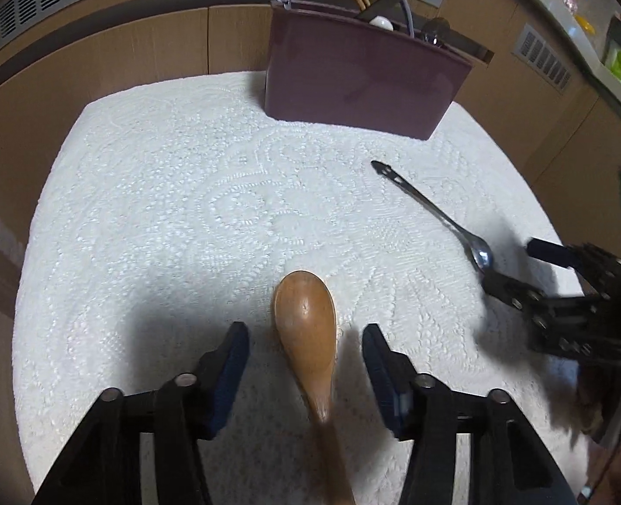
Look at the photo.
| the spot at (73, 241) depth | 0.126 meters |
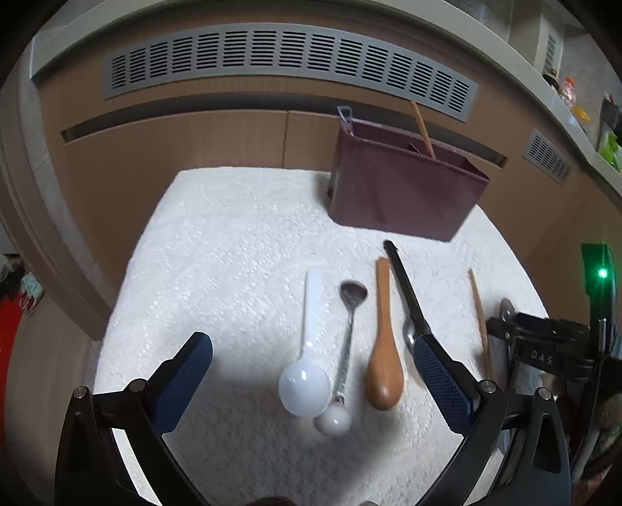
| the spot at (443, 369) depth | 0.074 meters |
